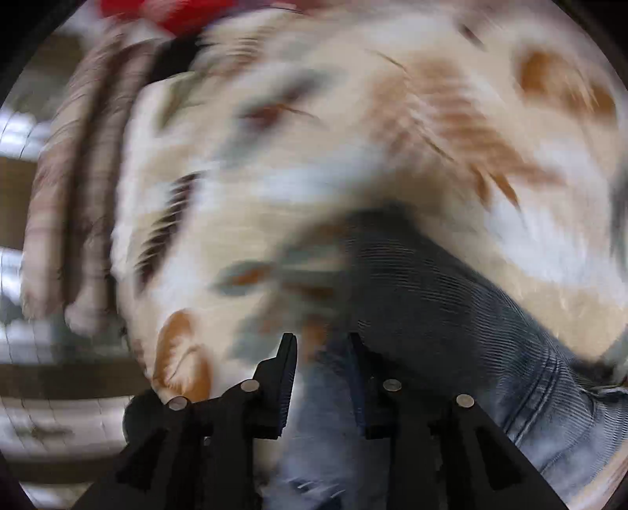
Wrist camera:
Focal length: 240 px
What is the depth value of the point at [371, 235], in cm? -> ~14.3 centimetres
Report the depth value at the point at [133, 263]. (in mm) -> ~345 millimetres
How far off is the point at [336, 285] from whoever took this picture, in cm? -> ~15.6 centimetres
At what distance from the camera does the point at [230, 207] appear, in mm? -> ~215 millimetres
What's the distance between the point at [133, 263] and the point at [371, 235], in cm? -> ~42.1 centimetres
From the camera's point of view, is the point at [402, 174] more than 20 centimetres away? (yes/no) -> no
